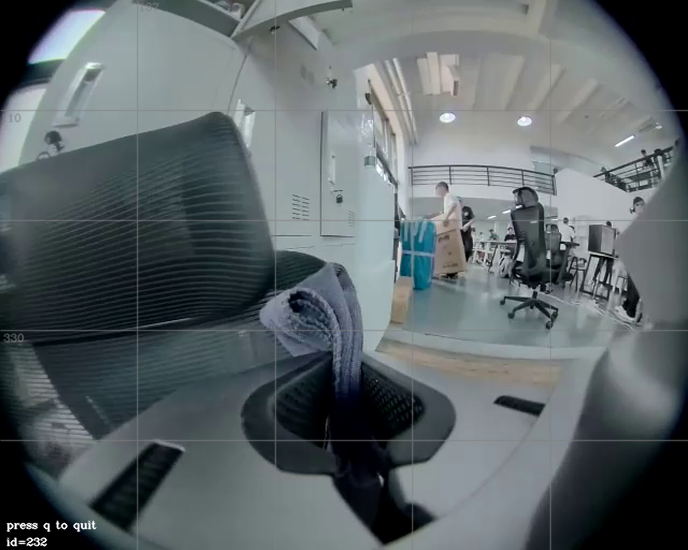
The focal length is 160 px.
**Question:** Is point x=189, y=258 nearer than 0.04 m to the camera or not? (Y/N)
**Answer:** N.

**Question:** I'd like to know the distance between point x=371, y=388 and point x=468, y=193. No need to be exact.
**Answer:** Straight line: 7.4 m.

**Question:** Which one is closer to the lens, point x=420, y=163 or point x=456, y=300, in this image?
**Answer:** Point x=456, y=300 is closest.

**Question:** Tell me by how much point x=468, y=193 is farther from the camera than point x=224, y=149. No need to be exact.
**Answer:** My estimate is 4.8 m.

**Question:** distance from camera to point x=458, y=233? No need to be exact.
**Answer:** It's 2.2 m away.

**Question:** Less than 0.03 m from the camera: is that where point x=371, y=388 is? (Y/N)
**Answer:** N.

